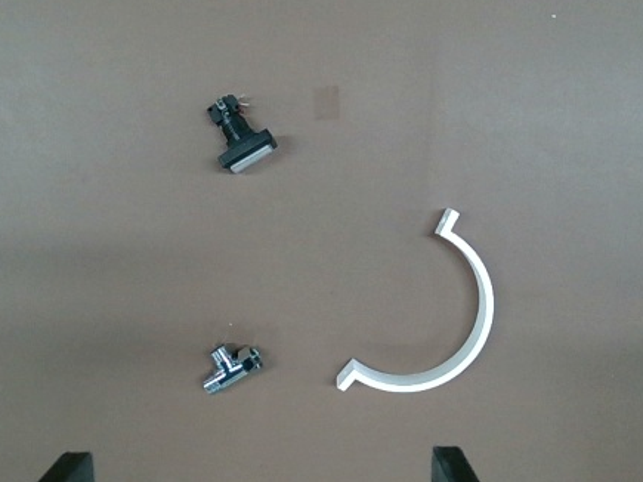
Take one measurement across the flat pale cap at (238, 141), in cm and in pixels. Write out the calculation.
True size ≈ 6.4 cm
Edges: (208, 109), (256, 161)
Size in the image = √((256 − 208)² + (161 − 109)²) = 71 px
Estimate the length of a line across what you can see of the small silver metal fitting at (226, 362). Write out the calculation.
True size ≈ 3.6 cm
Edges: (218, 347), (237, 380)
Size in the image = √((237 − 218)² + (380 − 347)²) = 38 px
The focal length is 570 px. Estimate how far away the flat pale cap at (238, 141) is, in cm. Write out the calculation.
Depth = focal length × true size / size in the image = 570 × 6.4 / 71 = 51.4 cm
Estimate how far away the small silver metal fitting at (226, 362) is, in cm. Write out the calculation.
Depth = focal length × true size / size in the image = 570 × 3.6 / 38 = 54.0 cm
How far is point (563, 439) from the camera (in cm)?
55.0
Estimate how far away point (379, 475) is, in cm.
55.9
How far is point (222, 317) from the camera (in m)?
0.544
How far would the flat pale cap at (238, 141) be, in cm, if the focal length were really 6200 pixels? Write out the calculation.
Depth = focal length × true size / size in the image = 6200 × 6.4 / 71 = 558.9 cm
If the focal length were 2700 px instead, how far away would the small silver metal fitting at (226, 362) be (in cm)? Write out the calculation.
Depth = focal length × true size / size in the image = 2700 × 3.6 / 38 = 255.8 cm
